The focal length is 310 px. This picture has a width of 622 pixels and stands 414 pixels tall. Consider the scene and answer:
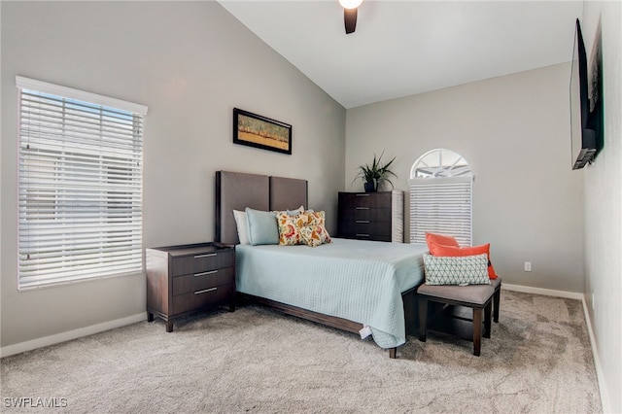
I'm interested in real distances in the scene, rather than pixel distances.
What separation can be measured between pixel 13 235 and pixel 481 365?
11.3 feet

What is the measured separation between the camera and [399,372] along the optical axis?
2.06 metres

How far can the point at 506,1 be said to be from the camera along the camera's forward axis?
10.0 feet

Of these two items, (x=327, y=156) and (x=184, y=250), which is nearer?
(x=184, y=250)

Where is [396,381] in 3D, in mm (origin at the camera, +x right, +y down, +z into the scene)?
(534, 1096, 1960)

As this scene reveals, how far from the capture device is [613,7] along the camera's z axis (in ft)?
4.37

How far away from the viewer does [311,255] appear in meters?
2.87

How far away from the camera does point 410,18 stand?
343 centimetres

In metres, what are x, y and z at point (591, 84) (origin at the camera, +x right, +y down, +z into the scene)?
(1.66, -0.73, 1.85)

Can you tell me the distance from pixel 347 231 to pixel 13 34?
4.41 metres

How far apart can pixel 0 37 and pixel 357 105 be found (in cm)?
470

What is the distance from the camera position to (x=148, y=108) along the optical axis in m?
3.01

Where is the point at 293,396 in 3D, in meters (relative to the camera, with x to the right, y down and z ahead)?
(-0.10, 1.10, 1.81)

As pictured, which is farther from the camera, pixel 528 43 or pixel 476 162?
pixel 476 162

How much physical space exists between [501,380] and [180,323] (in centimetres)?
262

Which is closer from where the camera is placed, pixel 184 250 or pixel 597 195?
pixel 597 195

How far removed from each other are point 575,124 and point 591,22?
78 centimetres

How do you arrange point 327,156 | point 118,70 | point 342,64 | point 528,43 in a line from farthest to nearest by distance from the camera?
point 327,156
point 342,64
point 528,43
point 118,70

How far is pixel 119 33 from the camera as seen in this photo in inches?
110

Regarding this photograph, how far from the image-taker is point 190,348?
2414 millimetres

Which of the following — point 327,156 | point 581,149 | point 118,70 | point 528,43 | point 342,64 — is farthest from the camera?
point 327,156

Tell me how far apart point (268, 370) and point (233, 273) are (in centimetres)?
133

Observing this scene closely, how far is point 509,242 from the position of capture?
425 centimetres
